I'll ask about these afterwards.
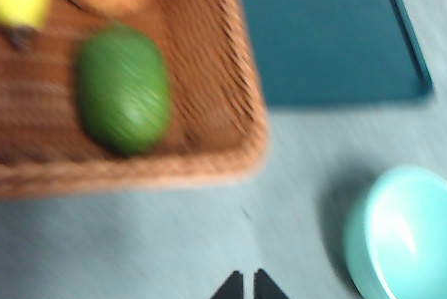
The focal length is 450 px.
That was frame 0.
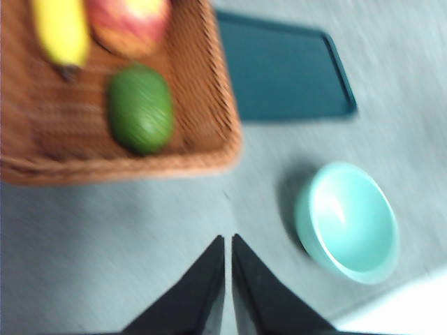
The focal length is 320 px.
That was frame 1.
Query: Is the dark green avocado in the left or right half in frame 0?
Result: Left.
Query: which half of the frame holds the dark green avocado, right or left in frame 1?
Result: Left.
